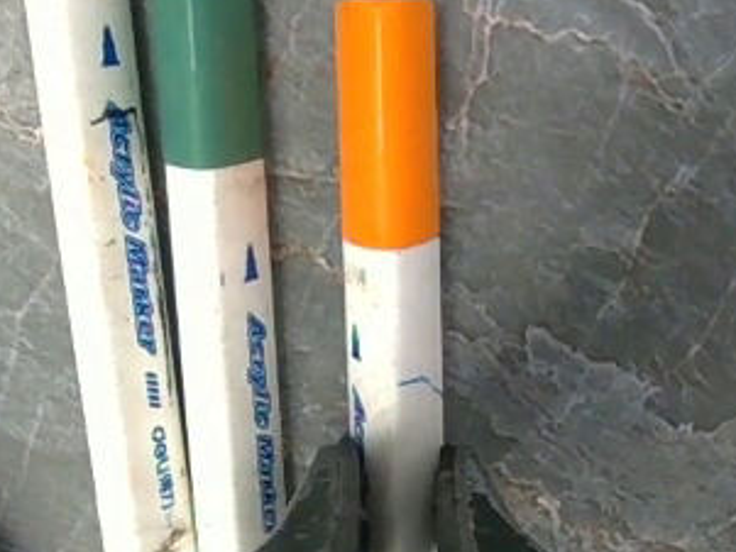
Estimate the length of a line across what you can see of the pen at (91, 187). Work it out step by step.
Actual size ≈ 1.2 cm
Opposite edges: (52, 192), (150, 180)
Size in the image = √((150 - 52)² + (192 - 180)²) = 99 px
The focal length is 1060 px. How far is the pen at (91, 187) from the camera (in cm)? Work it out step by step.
Distance = focal length · actual size / size in the image = 1060 · 1.2 / 99 = 12.8 cm
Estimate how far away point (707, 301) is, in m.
0.144
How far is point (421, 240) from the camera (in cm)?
13.4
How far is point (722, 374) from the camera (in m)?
0.147
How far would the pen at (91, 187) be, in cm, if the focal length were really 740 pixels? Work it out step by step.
Distance = focal length · actual size / size in the image = 740 · 1.2 / 99 = 9.0 cm
